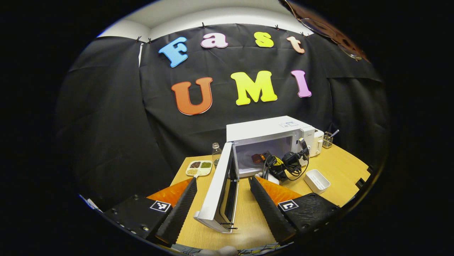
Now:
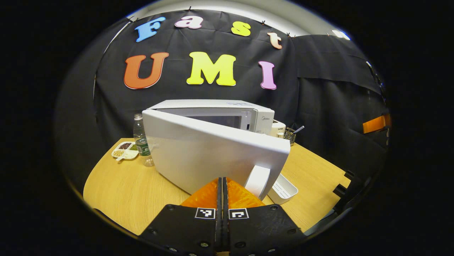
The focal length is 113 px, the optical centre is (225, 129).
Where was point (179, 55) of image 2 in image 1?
[222, 78]
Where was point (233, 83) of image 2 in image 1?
[275, 97]
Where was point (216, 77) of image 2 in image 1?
[260, 95]
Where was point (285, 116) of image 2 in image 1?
[323, 118]
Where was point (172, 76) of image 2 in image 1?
[222, 100]
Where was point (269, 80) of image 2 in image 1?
[304, 88]
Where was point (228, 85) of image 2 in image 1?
[271, 101]
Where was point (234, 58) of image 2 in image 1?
[270, 73]
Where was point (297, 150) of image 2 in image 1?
[334, 152]
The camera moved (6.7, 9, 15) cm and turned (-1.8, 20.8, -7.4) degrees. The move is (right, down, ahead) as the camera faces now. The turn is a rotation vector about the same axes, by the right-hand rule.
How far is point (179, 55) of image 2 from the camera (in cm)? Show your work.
Same point in image 1: (222, 78)
Lens distortion: too large to triangulate
Depth: about 54.7 cm
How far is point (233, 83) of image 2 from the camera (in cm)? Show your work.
Same point in image 1: (275, 97)
Lens distortion: too large to triangulate
Depth: about 74.6 cm
